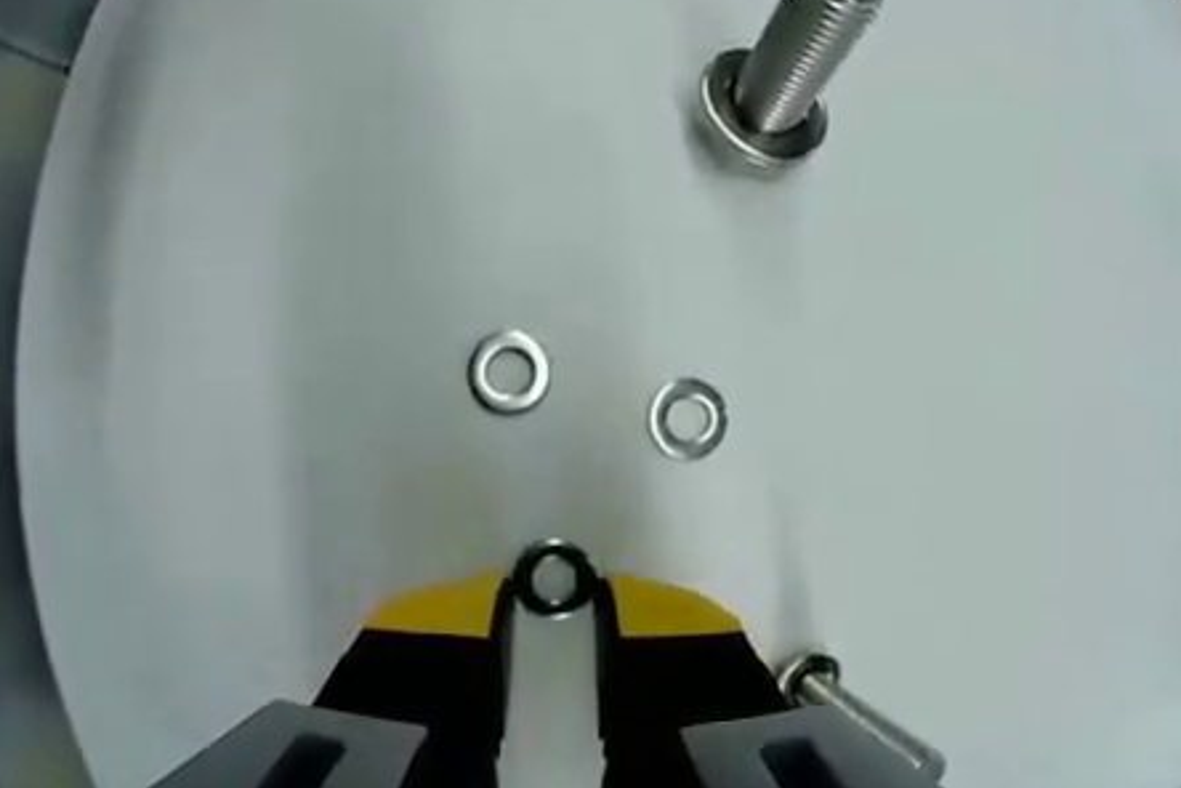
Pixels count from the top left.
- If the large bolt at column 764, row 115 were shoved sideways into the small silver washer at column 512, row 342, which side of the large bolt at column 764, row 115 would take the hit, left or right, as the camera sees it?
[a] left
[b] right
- [a]
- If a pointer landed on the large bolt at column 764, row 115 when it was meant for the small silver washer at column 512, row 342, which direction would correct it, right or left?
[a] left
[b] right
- [a]
